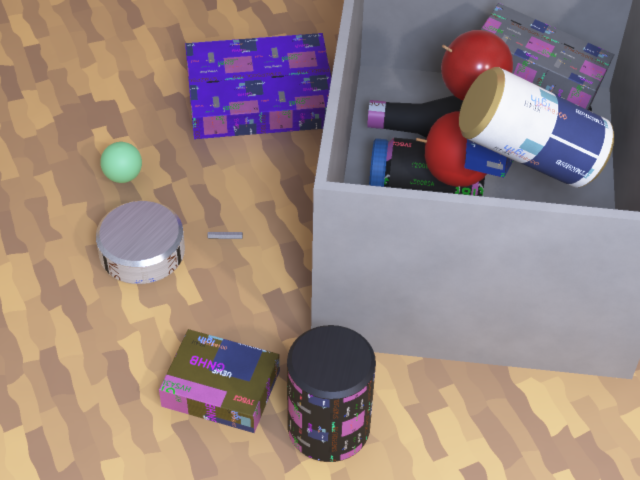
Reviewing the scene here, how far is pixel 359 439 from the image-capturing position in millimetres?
1088

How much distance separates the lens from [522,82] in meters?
1.06

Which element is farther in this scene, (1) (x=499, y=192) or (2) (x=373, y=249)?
(1) (x=499, y=192)

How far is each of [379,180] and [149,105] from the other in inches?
11.55

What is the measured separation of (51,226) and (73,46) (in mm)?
273

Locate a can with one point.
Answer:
[536, 127]

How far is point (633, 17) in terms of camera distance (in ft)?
4.26

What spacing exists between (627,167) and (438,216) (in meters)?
0.31

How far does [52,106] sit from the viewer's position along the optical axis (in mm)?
1382

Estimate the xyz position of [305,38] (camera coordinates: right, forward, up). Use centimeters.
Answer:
(-1.6, 140.9, 22.7)

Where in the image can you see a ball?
(121, 162)

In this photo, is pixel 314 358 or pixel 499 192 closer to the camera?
pixel 314 358

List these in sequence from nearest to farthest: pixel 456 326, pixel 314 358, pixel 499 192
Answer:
pixel 314 358
pixel 456 326
pixel 499 192

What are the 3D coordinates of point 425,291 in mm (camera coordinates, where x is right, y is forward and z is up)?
(92, 1098, -45)

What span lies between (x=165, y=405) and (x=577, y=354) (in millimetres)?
377

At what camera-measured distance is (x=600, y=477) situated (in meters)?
1.10

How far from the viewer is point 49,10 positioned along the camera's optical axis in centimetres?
148.5

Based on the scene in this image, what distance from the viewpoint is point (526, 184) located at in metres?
1.31

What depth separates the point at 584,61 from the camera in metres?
1.24
